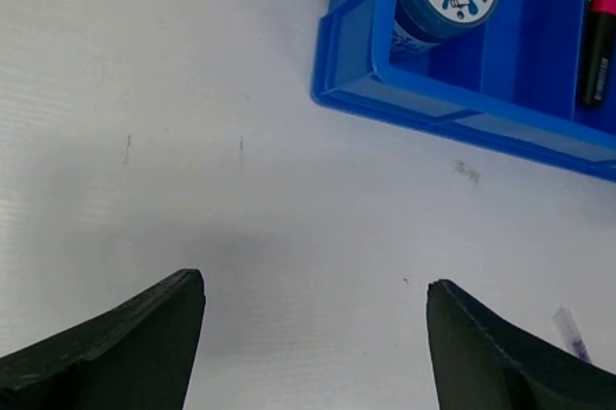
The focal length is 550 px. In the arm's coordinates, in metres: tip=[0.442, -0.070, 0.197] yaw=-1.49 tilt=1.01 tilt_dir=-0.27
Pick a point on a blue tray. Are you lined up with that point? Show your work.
Blue tray: pixel (505, 79)
Going straight down, the gripper lands at: (170, 263)
Offset right in the image ≈ 0.246 m
Offset up in the image ≈ 0.139 m
Image right, in the arm's axes = (cos(yaw), sin(yaw)) = (cos(-1.49), sin(-1.49)) = (0.081, -0.997)
Image up, in the arm's axes = (-sin(yaw), cos(yaw)) = (0.997, 0.081)
Move = offset right × image right + offset up × image up = 0.246 × (0.081, -0.997) + 0.139 × (0.997, 0.081) = (0.159, -0.234) m
Goal = tip + move = (0.442, -0.070) + (0.159, -0.234) = (0.601, -0.304) m
Length of the move = √(0.159² + (-0.234)²) = 0.283 m
Lined up (within 0.02 m)? 0.283 ≥ 0.02, so no
